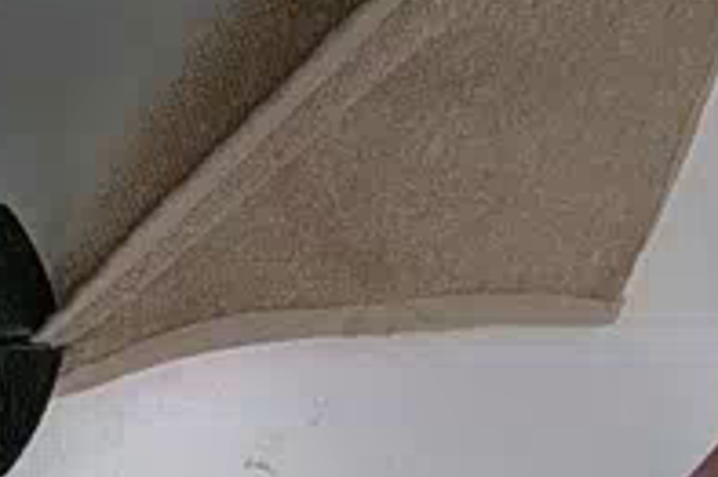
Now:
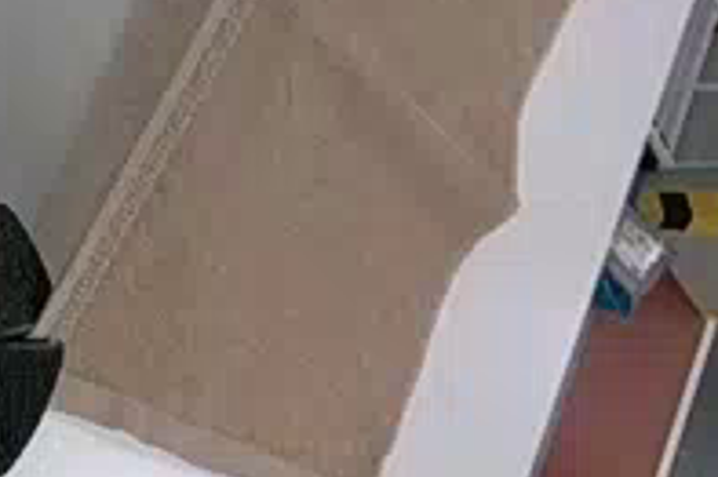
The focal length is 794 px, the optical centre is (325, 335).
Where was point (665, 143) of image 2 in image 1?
out of view
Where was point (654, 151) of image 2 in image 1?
out of view
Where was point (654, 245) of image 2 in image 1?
out of view
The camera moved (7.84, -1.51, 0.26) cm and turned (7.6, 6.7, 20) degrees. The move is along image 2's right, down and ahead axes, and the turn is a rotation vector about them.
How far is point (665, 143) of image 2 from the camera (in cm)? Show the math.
In image 1: out of view, so can't triangulate
Depth by eye ~ 228.7 cm
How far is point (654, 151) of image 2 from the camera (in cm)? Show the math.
In image 1: out of view, so can't triangulate
Depth by eye ~ 234.8 cm
